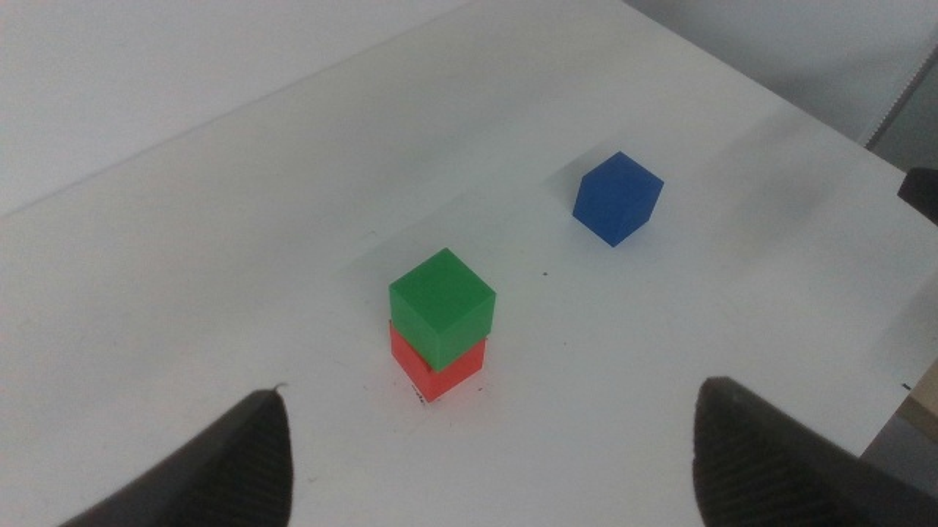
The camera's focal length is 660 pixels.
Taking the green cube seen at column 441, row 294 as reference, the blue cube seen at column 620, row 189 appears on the right side in the photo.
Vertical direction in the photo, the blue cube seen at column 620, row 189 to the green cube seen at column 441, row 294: down.
